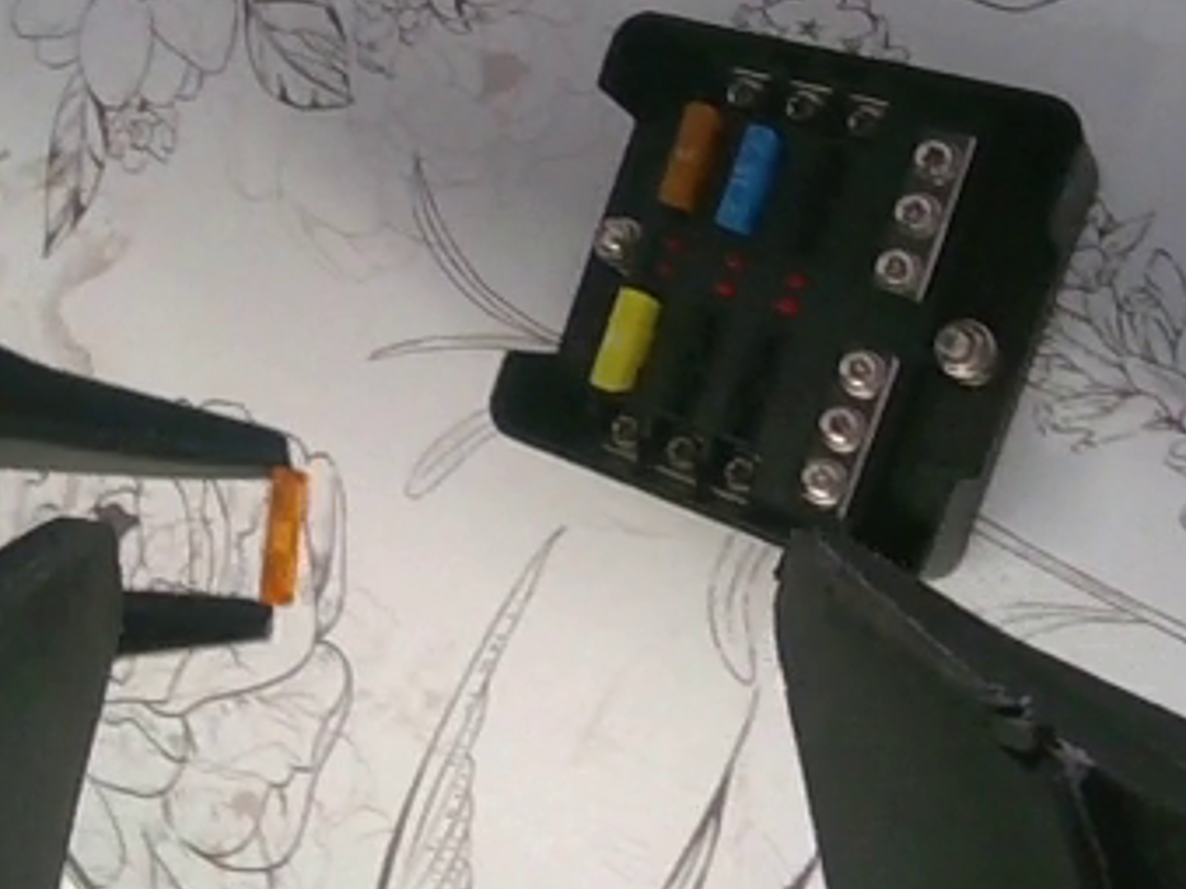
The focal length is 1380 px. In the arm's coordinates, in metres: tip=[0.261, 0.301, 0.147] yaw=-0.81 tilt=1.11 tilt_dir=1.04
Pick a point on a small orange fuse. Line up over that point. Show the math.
Small orange fuse: at (288, 484)
Spot straight below the gripper: (792, 576)
Offset right in the picture: about -0.036 m
Offset up in the picture: about 0.013 m
Picture right, in the arm's axes = (cos(yaw), sin(yaw)) = (cos(-0.81), sin(-0.81)) = (0.689, -0.724)
Picture up, in the arm's axes = (-sin(yaw), cos(yaw)) = (0.724, 0.689)
Move = offset right * picture right + offset up * picture up = -0.036 * (0.689, -0.724) + 0.013 * (0.724, 0.689) = (-0.015, 0.035) m
Goal = tip + move = (0.261, 0.301) + (-0.015, 0.035) = (0.246, 0.336) m
Distance to move = sqrt((-0.015)^2 + 0.035^2) = 0.038 m
Lined up already (within 0.02 m)? 0.038 >= 0.02, so no
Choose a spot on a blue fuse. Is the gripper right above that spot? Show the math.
Blue fuse: at (753, 169)
Spot straight below the gripper: (792, 576)
Offset right in the picture: about 0.007 m (as if seen from straight overhead; perspective puts the point's pixel left of the landing spot)
Offset up in the picture: about 0.072 m
Picture right, in the arm's axes = (cos(yaw), sin(yaw)) = (cos(-0.81), sin(-0.81)) = (0.689, -0.724)
Picture up, in the arm's axes = (-sin(yaw), cos(yaw)) = (0.724, 0.689)
Move = offset right * picture right + offset up * picture up = 0.007 * (0.689, -0.724) + 0.072 * (0.724, 0.689) = (0.057, 0.045) m
Goal = tip + move = (0.261, 0.301) + (0.057, 0.045) = (0.318, 0.346) m
Distance to move = sqrt(0.057^2 + 0.045^2) = 0.073 m
Lined up (within 0.02 m)? 0.073 >= 0.02, so no
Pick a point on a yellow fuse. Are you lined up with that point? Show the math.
Yellow fuse: at (631, 330)
Spot straight below the gripper: (792, 576)
Offset right in the picture: about -0.019 m
Offset up in the picture: about 0.046 m
Picture right, in the arm's axes = (cos(yaw), sin(yaw)) = (cos(-0.81), sin(-0.81)) = (0.689, -0.724)
Picture up, in the arm's axes = (-sin(yaw), cos(yaw)) = (0.724, 0.689)
Move = offset right * picture right + offset up * picture up = -0.019 * (0.689, -0.724) + 0.046 * (0.724, 0.689) = (0.020, 0.045) m
Goal = tip + move = (0.261, 0.301) + (0.020, 0.045) = (0.281, 0.346) m
Distance to move = sqrt(0.020^2 + 0.045^2) = 0.049 m
Lined up (within 0.02 m)? 0.049 >= 0.02, so no
